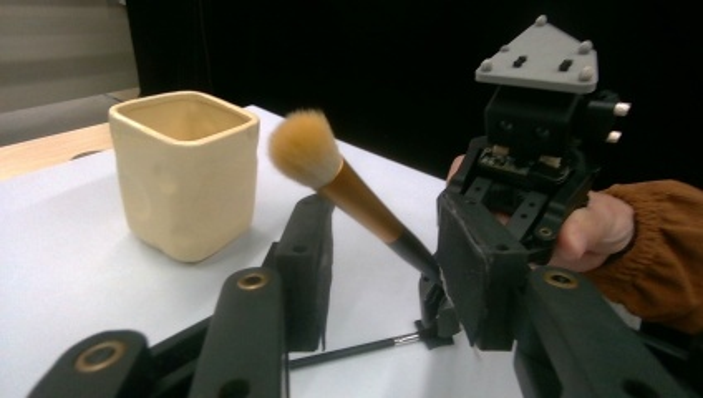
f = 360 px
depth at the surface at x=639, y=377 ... 4.7 cm
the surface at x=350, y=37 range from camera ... 79.0 cm
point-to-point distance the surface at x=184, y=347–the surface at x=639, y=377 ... 7.0 cm
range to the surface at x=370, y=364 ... 25.0 cm
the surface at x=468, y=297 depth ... 8.5 cm
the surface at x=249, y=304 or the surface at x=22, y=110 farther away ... the surface at x=22, y=110
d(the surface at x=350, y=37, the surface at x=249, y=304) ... 81.9 cm
